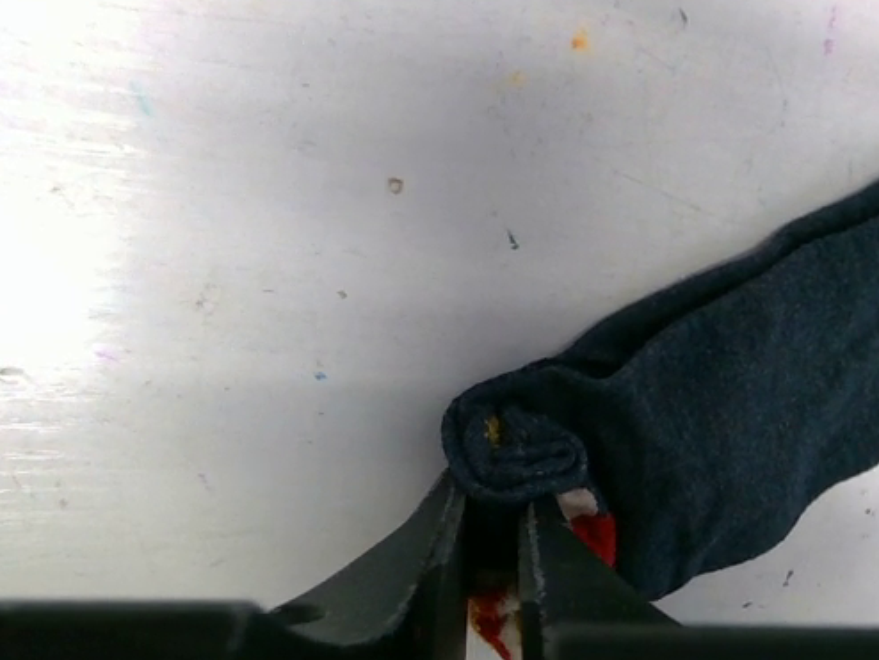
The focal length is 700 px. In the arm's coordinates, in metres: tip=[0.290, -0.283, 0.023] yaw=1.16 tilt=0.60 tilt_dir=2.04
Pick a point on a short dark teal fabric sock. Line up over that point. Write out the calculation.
Short dark teal fabric sock: at (769, 378)
Spot straight below the gripper: (500, 487)
Offset right in the image: about 0.069 m
Offset up in the image: about 0.015 m
Image right, in the arm's axes = (cos(yaw), sin(yaw)) = (cos(1.16), sin(1.16)) = (0.399, 0.917)
Image up, in the arm's axes = (-sin(yaw), cos(yaw)) = (-0.917, 0.399)
Move = offset right * image right + offset up * image up = 0.069 * (0.399, 0.917) + 0.015 * (-0.917, 0.399) = (0.014, 0.069) m
Target = tip + move = (0.290, -0.283) + (0.014, 0.069) = (0.304, -0.214) m
Distance to move = sqrt(0.014^2 + 0.069^2) = 0.070 m
Lined up to begin with (within 0.02 m)? 0.070 >= 0.02, so no
